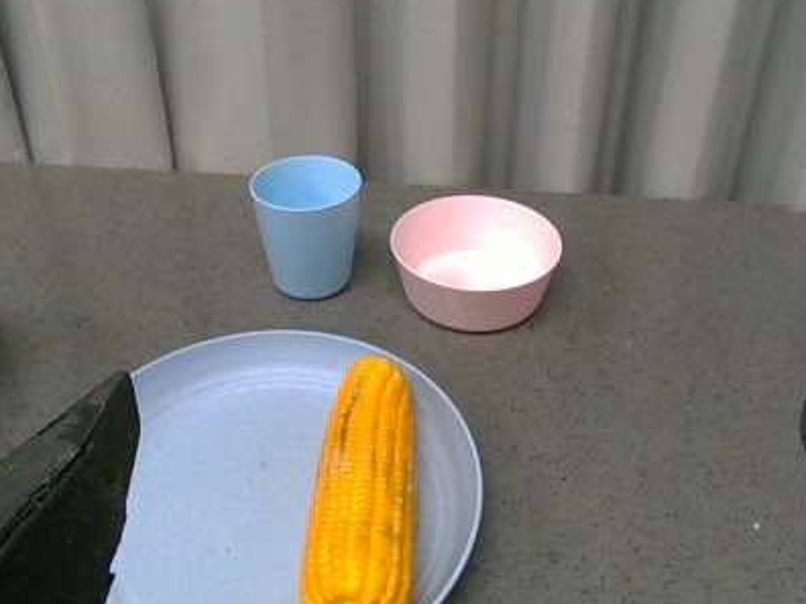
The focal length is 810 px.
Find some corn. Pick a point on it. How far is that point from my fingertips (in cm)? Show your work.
Where the fingertips would meet: pixel (451, 393), depth ≈ 10.0 cm
Corn: pixel (357, 568), depth ≈ 34.0 cm
Ahead = object depth - fingertip depth = 34.0 - 10.0 = 24.0 cm
Right of the fingertips ≈ -2.1 cm
Down from the fingertips ≈ 12.8 cm
Distance = sqrt(ahead^2 + right^2 + down^2) = sqrt(24.0^2 + (-2.1)^2 + 12.8^2) = 27.3 cm
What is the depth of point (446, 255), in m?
0.611
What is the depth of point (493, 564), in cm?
38.9
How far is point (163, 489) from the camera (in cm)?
42.7
